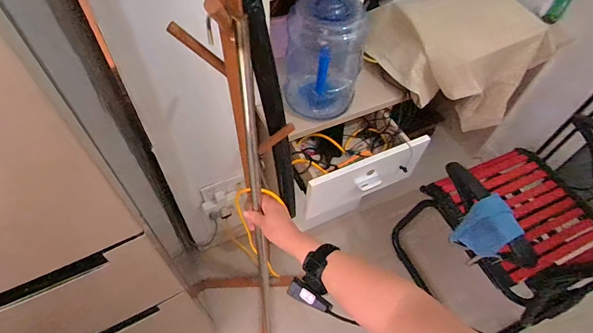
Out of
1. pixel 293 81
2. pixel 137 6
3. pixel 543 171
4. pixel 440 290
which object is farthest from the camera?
pixel 440 290

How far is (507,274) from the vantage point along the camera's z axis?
1054 mm

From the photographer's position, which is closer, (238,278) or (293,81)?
(293,81)

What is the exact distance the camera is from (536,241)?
125.6cm

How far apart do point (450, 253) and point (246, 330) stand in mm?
823

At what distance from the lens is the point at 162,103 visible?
829 mm

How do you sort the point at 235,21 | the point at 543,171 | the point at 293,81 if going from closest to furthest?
the point at 235,21, the point at 293,81, the point at 543,171

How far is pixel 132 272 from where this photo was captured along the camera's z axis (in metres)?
1.176

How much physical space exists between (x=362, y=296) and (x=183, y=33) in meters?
0.453

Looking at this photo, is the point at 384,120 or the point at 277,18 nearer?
the point at 277,18

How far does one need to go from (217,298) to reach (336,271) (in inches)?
36.23

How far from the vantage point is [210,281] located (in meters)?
1.331

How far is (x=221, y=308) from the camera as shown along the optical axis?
50.88 inches

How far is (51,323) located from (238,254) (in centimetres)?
66.2

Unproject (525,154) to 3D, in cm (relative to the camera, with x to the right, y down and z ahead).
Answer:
(81.5, -4.4, 127.0)

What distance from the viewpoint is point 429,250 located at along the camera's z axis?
1414mm

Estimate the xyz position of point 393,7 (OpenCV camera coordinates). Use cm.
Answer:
(28.5, -47.2, 104.2)

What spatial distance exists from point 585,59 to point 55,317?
192.6 centimetres

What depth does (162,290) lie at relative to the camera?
122.5cm

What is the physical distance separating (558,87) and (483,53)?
61.7cm

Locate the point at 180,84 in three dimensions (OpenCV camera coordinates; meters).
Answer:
(-0.274, -0.193, 0.819)

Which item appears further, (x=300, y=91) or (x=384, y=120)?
(x=384, y=120)

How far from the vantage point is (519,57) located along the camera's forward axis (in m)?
0.996
